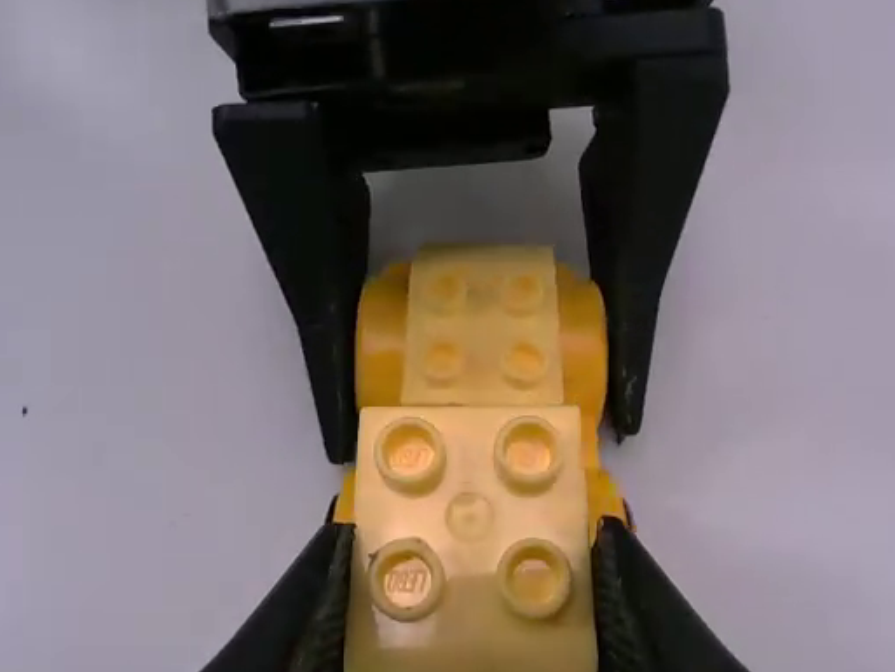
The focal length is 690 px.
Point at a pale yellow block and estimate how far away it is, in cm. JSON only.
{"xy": [471, 594], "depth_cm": 8.4}
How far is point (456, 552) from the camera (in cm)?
8.6
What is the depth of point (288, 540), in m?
0.15
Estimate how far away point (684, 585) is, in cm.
15.0
